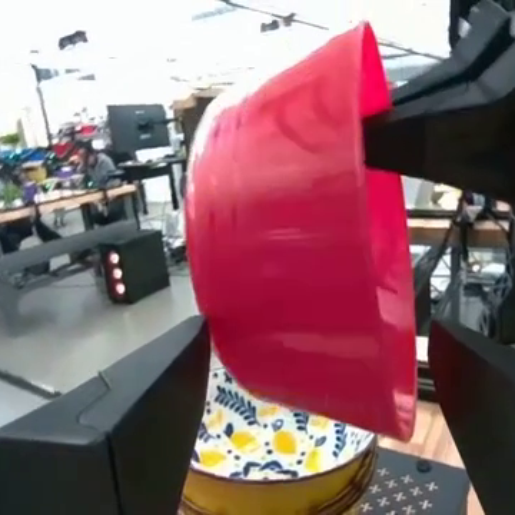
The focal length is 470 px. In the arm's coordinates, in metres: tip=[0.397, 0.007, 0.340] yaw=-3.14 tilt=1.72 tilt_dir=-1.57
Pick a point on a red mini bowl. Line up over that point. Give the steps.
Red mini bowl: pixel (293, 213)
Where the gripper would land: (329, 342)
Error right in the picture: about -0.007 m
Error up in the picture: about -0.004 m
Picture right, in the arm's axes = (cos(yaw), sin(yaw)) = (cos(-3.14), sin(-3.14)) = (-1.000, -0.002)
Picture up, in the arm's axes = (-sin(yaw), cos(yaw)) = (0.002, -1.000)
Move = error right * picture right + error up * picture up = -0.007 * (-1.000, -0.002) + (-0.004) * (0.002, -1.000) = (0.007, 0.004) m
New position = tip + move = (0.397, 0.007) + (0.007, 0.004) = (0.404, 0.011) m
Distance to move = sqrt(0.007^2 + 0.004^2) = 0.008 m
Lined up before moving (within 0.02 m)? 0.008 < 0.02, so yes
